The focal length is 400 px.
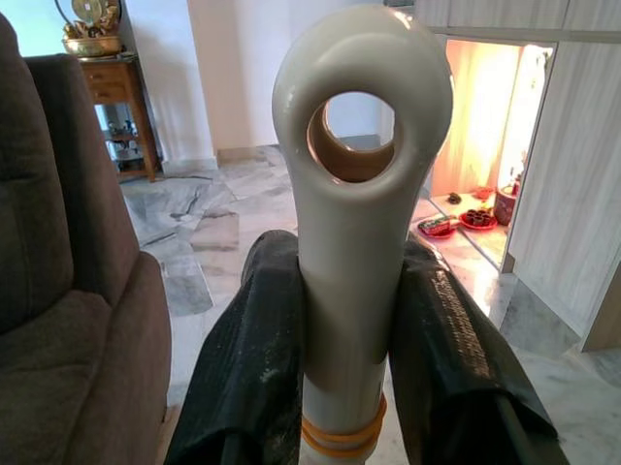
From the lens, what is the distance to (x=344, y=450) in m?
0.098

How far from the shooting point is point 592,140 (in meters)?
0.957

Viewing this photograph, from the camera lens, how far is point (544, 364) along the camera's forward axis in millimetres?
1047

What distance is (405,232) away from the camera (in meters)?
0.072

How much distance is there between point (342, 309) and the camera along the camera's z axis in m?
0.074

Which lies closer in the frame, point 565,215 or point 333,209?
point 333,209

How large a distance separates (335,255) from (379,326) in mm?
21

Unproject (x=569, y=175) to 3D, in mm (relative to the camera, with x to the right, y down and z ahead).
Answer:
(676, -150, 1044)

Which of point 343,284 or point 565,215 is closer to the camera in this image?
point 343,284

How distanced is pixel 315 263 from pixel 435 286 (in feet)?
0.075

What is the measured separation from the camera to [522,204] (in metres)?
1.249

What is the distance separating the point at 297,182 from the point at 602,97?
1127 millimetres

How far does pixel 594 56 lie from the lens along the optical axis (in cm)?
92.8

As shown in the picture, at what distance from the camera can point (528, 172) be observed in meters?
1.203

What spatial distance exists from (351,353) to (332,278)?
2.0cm

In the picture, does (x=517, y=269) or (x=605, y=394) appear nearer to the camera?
(x=605, y=394)

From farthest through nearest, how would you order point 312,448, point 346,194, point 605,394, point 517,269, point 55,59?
1. point 517,269
2. point 605,394
3. point 55,59
4. point 312,448
5. point 346,194

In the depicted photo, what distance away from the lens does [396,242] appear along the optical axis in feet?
0.234

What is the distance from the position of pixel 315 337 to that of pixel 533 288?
137.2 centimetres

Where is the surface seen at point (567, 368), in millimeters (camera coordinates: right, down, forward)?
(663, 356, 1031)

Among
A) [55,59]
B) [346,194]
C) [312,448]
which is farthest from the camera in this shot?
[55,59]

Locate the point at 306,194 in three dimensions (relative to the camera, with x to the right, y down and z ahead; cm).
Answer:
(-0.1, -0.7, 6.8)

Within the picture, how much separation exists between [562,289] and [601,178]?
0.338 m
